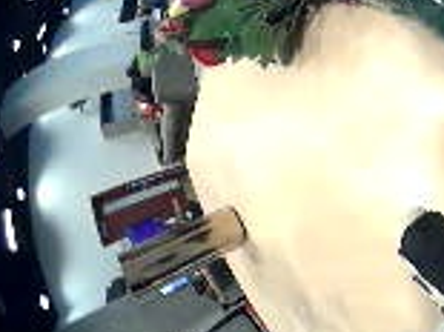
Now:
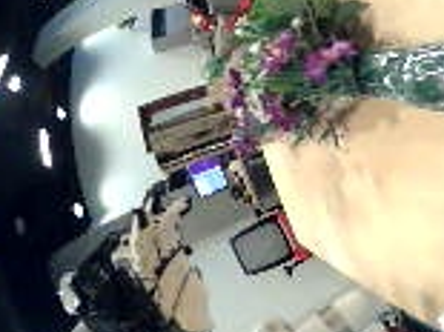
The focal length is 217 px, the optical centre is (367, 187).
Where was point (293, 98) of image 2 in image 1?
moved
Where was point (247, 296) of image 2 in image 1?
out of view
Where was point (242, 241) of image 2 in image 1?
out of view
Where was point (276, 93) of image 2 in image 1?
moved
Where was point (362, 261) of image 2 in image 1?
out of view
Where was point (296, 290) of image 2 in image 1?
out of view
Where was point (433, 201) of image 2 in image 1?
[385, 308]
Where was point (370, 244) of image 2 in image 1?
out of view
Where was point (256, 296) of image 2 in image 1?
out of view
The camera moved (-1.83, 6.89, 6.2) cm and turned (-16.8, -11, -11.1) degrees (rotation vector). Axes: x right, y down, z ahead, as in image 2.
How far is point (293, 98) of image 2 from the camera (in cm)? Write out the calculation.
In image 1: it moved, so can't triangulate
Depth by eye ≈ 16.8 cm
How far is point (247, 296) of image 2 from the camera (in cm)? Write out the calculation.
In image 1: out of view, so can't triangulate
Depth by eye ≈ 181.9 cm
